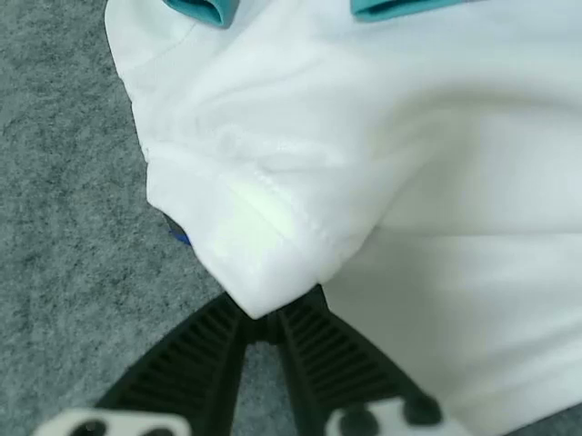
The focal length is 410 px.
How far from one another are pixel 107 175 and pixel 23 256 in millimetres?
52

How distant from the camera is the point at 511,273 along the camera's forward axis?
0.472 ft

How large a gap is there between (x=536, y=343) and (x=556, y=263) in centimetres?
2.8

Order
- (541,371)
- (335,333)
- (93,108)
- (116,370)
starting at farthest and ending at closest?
(93,108), (116,370), (541,371), (335,333)

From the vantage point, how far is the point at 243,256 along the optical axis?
0.372 ft

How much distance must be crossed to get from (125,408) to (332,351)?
46mm

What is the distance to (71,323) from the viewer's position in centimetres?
17.5

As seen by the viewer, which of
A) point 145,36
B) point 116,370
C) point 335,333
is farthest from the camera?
point 145,36

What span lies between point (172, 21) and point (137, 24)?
1.8 centimetres

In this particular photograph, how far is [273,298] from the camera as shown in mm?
111

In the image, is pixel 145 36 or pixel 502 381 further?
pixel 145 36

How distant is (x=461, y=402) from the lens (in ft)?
0.450

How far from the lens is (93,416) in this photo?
0.073 meters

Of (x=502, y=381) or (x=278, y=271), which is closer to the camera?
(x=278, y=271)

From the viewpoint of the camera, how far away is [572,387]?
0.134m

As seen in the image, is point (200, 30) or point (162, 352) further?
point (200, 30)

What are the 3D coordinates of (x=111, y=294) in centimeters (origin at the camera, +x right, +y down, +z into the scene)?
(-7.7, 3.3, 17.7)

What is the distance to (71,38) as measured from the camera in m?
0.235

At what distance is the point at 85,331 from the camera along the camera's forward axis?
0.567 ft

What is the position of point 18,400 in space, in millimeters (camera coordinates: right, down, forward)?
(-110, 74, 166)

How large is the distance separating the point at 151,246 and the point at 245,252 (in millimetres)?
85

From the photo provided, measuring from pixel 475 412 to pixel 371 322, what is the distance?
1.70 inches

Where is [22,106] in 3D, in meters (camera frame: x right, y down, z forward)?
(-0.144, -0.061, 0.221)
